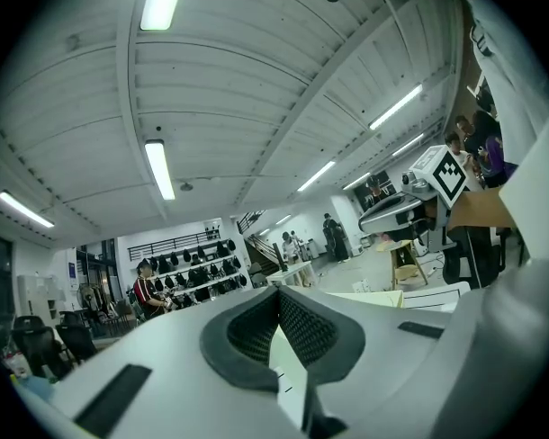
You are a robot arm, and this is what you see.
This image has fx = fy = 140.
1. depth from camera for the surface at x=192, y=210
Approx. 3.3 metres
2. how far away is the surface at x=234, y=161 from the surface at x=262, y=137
Approx. 0.7 metres
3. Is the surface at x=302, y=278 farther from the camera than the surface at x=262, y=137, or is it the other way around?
The surface at x=302, y=278
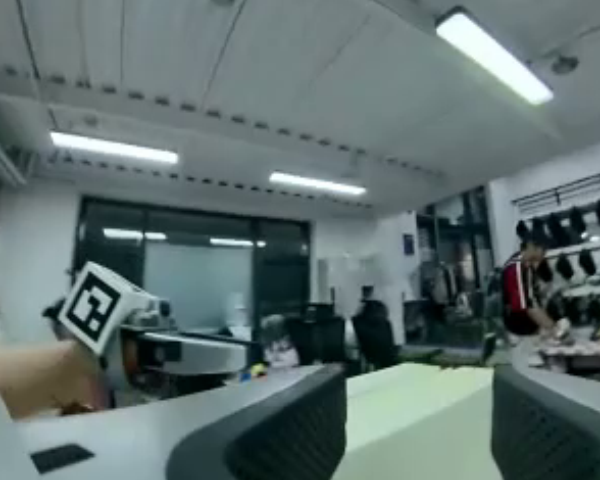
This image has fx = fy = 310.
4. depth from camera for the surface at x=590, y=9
Approx. 1.1 metres
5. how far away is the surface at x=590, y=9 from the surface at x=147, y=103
Approx. 3.7 metres
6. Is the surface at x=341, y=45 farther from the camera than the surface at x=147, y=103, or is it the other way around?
The surface at x=147, y=103
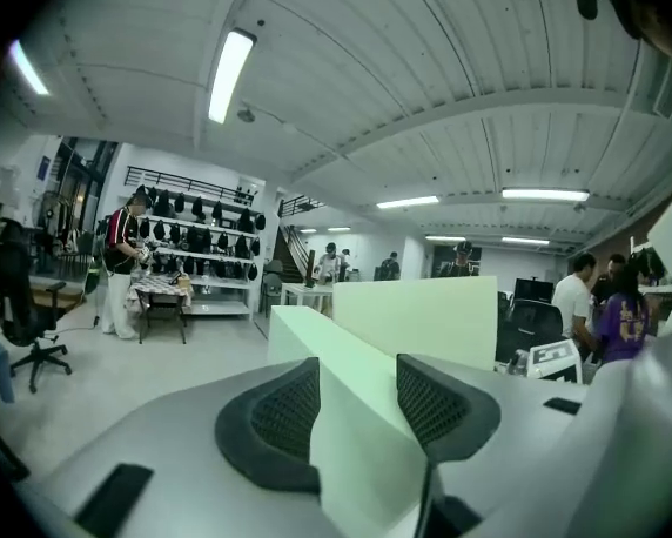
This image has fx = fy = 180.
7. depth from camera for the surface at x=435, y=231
Approx. 4.9 metres
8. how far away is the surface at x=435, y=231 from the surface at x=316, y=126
Approx. 4.4 metres
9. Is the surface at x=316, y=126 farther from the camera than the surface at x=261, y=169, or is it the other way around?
The surface at x=261, y=169
